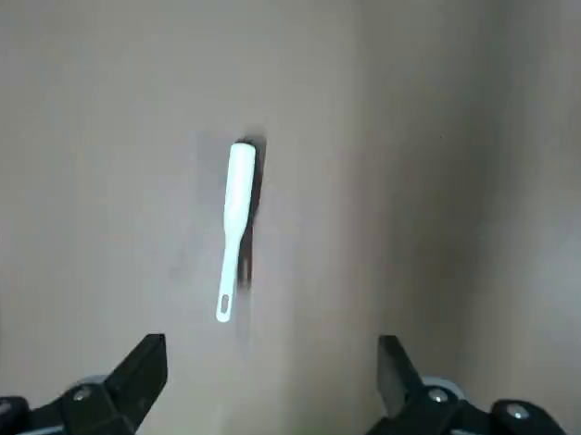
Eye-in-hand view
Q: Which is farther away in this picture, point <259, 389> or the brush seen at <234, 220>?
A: point <259, 389>
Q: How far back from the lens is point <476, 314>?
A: 24.7 in
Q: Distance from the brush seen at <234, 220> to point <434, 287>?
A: 14.3 in
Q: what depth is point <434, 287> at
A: 24.5 in
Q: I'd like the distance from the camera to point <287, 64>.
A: 22.9 in
